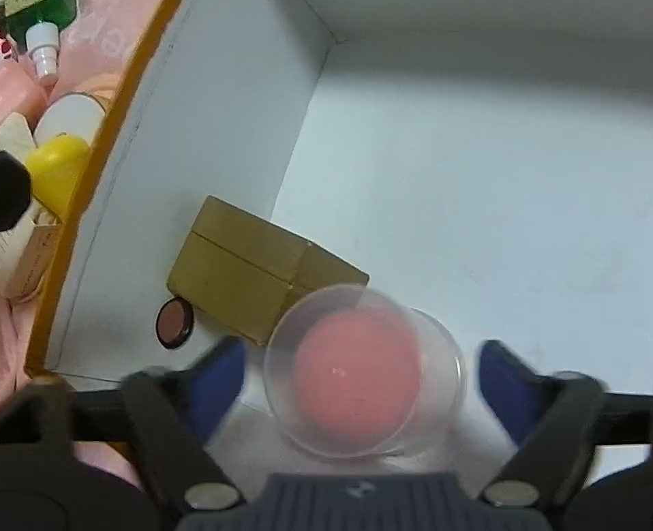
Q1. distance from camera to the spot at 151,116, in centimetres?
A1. roughly 18.6 centimetres

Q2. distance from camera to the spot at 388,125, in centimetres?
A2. roughly 24.7 centimetres

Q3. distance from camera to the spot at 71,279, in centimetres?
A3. roughly 16.6 centimetres

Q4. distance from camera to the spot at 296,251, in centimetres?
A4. roughly 18.6 centimetres

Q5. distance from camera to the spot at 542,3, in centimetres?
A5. roughly 19.3 centimetres

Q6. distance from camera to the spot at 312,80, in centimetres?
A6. roughly 26.8 centimetres

